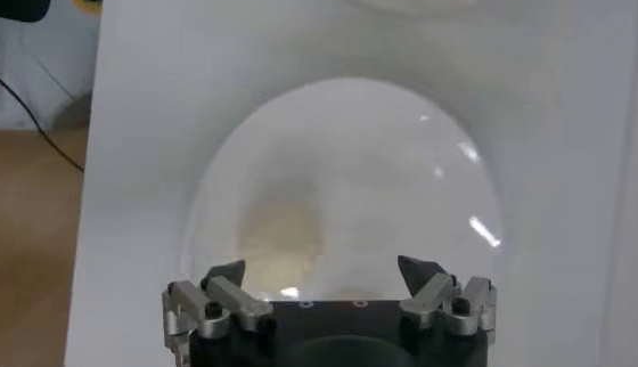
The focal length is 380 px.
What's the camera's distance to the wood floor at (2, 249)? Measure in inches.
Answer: Close to 38.9 in.
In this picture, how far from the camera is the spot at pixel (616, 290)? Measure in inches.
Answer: Depth: 18.5 in.
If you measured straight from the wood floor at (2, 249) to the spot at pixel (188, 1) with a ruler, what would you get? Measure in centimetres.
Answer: Close to 105.3 cm.
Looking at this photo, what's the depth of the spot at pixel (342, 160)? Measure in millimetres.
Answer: It's roughly 369 mm from the lens.
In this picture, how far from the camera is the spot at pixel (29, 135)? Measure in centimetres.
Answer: Close to 98.2 cm.
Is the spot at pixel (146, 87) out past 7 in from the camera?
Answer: Yes.
